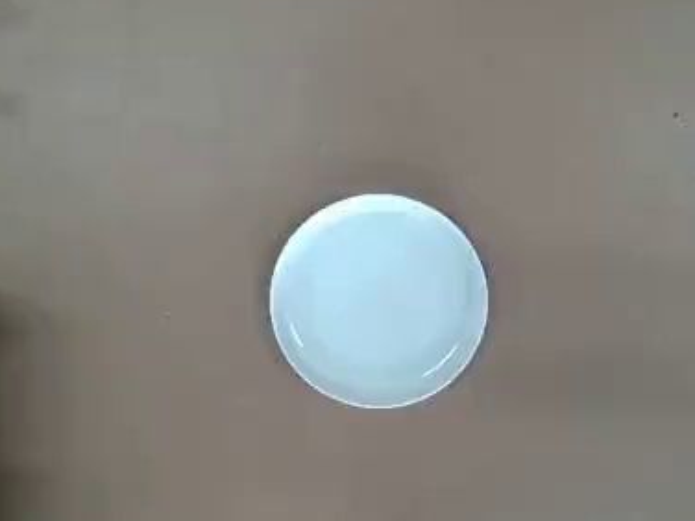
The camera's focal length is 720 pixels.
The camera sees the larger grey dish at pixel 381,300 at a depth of 61.9 centimeters.
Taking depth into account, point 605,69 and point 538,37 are 6.1 centimeters apart.
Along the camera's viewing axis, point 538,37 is 59.5 centimeters out.
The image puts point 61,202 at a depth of 63.3 centimeters.
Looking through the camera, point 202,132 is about 61.9 centimeters away.
